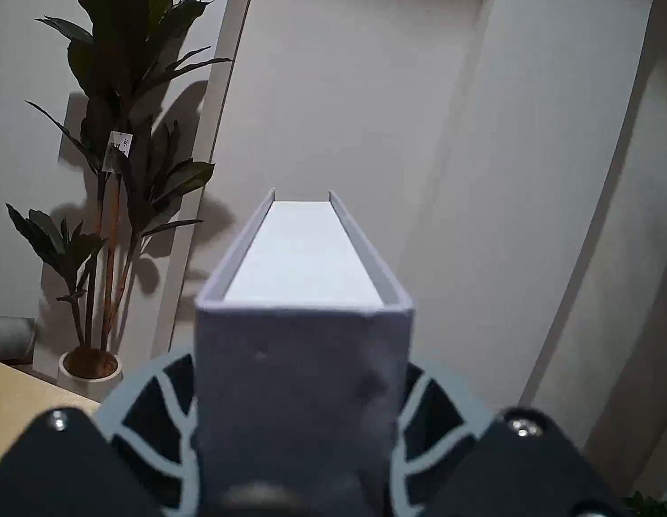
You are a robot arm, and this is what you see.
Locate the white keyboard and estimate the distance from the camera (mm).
white keyboard not found
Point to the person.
can't see any person
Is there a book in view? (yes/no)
yes
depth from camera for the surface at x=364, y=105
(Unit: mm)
around 1481 millimeters
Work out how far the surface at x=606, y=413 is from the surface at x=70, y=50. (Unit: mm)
around 2264 millimeters
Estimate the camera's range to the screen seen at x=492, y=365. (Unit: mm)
can't see any screen
